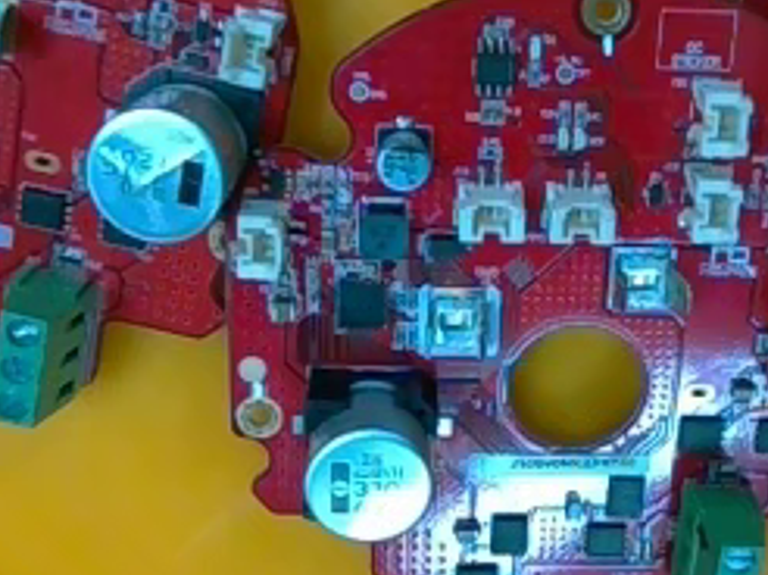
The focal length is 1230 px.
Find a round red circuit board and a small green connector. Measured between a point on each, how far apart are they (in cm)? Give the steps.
Round red circuit board: at (638, 154), depth ≈ 15.5 cm
Small green connector: at (51, 332), depth ≈ 15.2 cm
Gap in the image plane ≈ 7.6 cm
Depth gap = 15.5 − 15.2 = 0.3 cm
Straight-line distance = √(gap in the image plane² + depth gap²) = √(7.6² + 0.3²) = 7.6 cm
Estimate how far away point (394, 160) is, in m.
0.151
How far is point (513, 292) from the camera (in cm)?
16.0
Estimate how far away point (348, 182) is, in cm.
15.4
